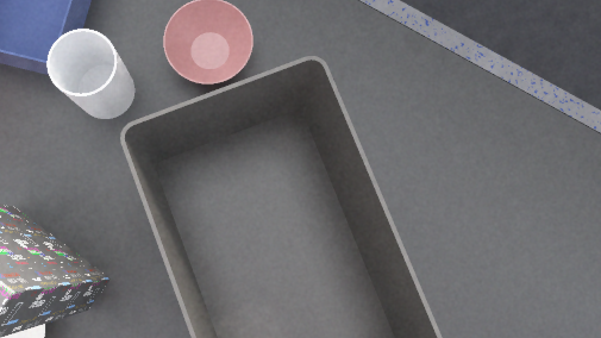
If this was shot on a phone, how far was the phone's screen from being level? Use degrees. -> About 10 deg
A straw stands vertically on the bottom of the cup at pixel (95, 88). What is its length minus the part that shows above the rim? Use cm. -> About 8.8 cm
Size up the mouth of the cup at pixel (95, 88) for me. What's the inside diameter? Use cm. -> About 5.6 cm
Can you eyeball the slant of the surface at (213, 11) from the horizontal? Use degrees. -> About 53 deg
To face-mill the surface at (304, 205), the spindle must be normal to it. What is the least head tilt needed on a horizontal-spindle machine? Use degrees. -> About 90 deg
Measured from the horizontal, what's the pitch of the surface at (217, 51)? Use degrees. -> About 0 deg
